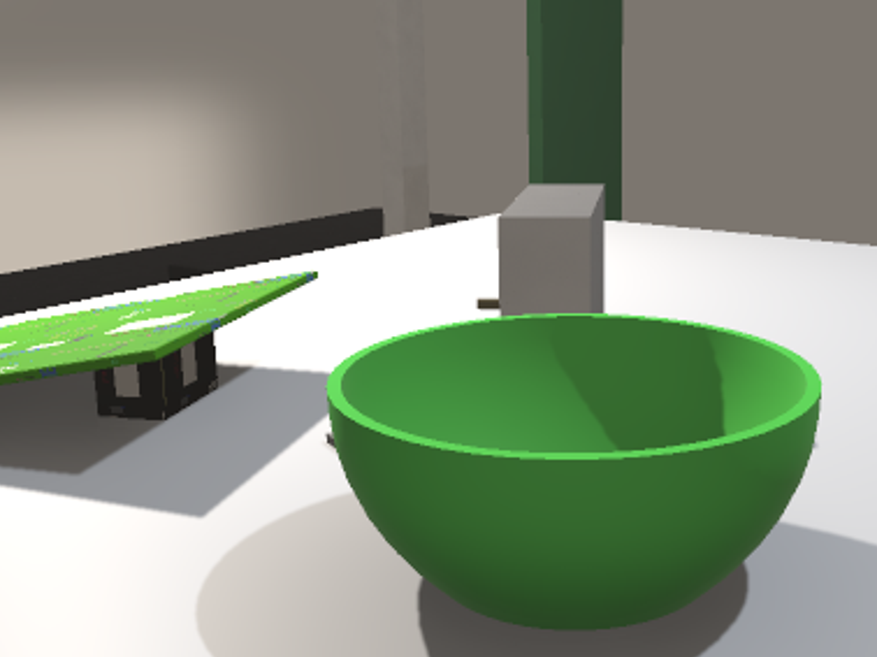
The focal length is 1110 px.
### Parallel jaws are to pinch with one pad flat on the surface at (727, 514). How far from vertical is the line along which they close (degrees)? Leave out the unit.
74

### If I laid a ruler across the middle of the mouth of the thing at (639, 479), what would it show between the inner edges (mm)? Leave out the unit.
132

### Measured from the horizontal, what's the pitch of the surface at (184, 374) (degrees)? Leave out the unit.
90

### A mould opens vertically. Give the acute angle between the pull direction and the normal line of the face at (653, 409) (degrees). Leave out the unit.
66

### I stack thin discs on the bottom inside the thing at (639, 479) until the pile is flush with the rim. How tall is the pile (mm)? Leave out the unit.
55

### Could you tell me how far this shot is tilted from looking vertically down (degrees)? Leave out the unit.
76

